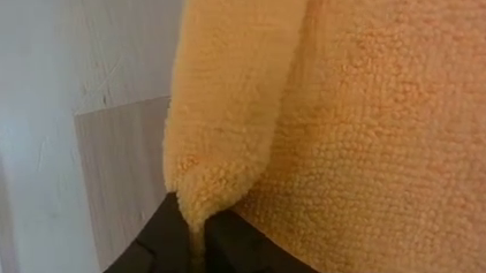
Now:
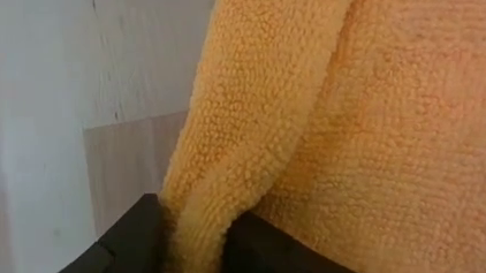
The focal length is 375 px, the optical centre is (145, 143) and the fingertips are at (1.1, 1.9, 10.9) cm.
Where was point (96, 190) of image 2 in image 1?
[89, 176]
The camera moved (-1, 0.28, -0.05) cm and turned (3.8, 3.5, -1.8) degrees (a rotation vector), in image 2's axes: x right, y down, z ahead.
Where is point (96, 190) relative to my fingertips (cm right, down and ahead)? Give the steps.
Match in image 1: (89, 176)
Lens distortion: small
With the camera's turn undone = (89, 176) rotated by (-3.8, -3.5, 1.8) degrees = (63, 200)
Parallax in x = 63 - 96 = -33 px
Pixels from centre = 63 - 145 = -82 px
Depth = (focal length * move right - pixels from centre * move ahead) / parallax = (375 * (-1) - (-82) * (-0.05)) / (-33) = (-375 - 4.1) / (-33) = -379.1 / (-33) = 11.5 cm
Right of the camera = (x - centre x) * depth / focal length = (96 - 145) * 11.5 / 375 = -1.5 cm
Down from the camera = (y - centre y) * depth / focal length = (190 - 143) * 11.5 / 375 = 1.4 cm
From the fingertips = (right, down, depth) - fingertips = (-1.5, 1.4, 11.5) - (1.1, 1.9, 10.9) = (-2.6, -0.5, 0.6) cm
Between the fingers? maybe
